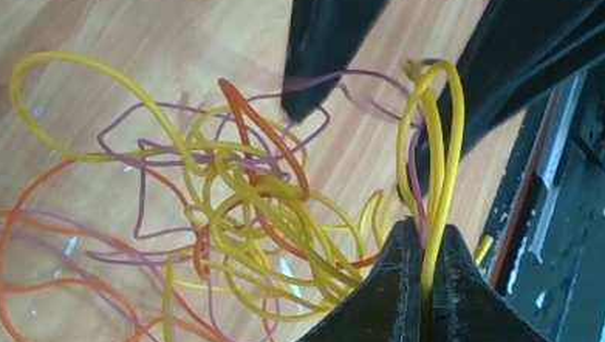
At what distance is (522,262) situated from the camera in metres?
0.445

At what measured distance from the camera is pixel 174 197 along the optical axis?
0.311 m

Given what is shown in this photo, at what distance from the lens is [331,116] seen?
0.365 meters

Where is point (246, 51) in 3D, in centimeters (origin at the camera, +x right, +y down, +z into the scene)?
(-2.6, -5.9, 33.8)

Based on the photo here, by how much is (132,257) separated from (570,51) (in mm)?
203

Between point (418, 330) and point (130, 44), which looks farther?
point (130, 44)

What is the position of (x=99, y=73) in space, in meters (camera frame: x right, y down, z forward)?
(-0.082, -0.041, 0.298)

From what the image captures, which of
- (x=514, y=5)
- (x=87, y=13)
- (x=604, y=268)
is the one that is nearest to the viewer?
(x=514, y=5)

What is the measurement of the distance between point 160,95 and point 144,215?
53mm

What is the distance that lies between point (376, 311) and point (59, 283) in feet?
0.712

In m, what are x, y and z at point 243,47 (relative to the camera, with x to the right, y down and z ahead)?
(-0.027, -0.061, 0.337)

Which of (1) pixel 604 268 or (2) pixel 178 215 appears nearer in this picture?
(2) pixel 178 215

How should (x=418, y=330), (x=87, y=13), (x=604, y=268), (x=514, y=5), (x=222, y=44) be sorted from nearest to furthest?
(x=418, y=330)
(x=514, y=5)
(x=87, y=13)
(x=222, y=44)
(x=604, y=268)

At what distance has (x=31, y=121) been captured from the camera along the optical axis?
0.278 metres

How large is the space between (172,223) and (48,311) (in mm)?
59

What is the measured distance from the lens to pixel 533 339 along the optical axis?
81 mm

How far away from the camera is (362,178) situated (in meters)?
0.374

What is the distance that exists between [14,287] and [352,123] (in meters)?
0.179

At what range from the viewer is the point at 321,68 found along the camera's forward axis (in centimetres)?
17.0

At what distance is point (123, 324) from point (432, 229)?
0.663ft

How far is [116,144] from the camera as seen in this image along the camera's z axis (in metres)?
0.299

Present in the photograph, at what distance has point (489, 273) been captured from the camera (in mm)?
440

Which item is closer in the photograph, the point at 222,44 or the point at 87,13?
the point at 87,13
